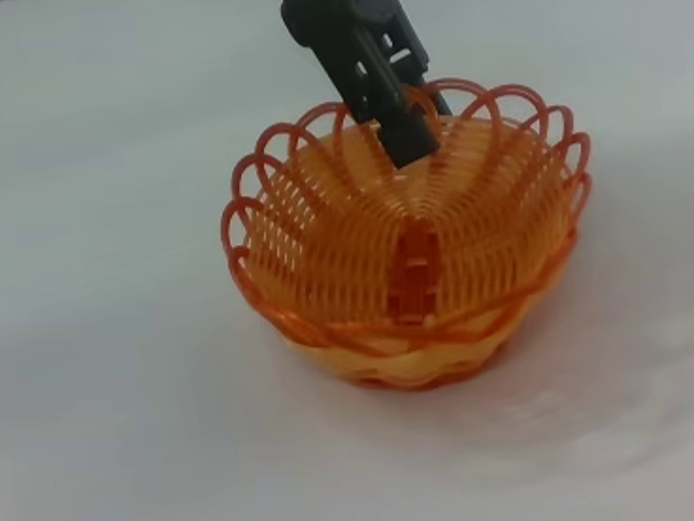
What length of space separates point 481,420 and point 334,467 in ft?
0.15

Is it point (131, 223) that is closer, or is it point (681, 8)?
point (131, 223)

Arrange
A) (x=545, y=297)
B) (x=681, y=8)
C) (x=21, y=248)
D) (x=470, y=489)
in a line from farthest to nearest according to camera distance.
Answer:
(x=681, y=8) → (x=21, y=248) → (x=545, y=297) → (x=470, y=489)

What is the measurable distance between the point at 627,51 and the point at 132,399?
34.1 cm

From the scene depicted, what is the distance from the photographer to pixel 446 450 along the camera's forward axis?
0.34m

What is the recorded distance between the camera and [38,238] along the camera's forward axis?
48.6 centimetres

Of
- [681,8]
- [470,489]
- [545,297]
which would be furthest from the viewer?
[681,8]

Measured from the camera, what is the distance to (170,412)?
1.211 feet

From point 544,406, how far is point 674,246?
0.343ft

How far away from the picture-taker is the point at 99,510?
0.33m

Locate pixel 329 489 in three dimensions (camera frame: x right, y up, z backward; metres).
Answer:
(-0.005, -0.065, -0.330)

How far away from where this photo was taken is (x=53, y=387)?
0.39m

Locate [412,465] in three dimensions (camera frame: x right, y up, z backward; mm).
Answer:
(18, -59, -335)

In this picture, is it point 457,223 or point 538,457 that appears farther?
point 457,223

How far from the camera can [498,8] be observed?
0.68 metres

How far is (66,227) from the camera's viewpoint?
492 mm

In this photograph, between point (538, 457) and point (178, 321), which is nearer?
point (538, 457)

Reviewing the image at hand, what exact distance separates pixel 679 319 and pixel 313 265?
123 mm

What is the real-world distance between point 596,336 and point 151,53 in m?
0.40

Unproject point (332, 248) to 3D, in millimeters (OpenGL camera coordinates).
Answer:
(-5, 4, -415)

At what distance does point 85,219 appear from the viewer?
1.628 ft

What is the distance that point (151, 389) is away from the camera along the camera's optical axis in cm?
38.0

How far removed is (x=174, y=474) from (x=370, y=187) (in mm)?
141
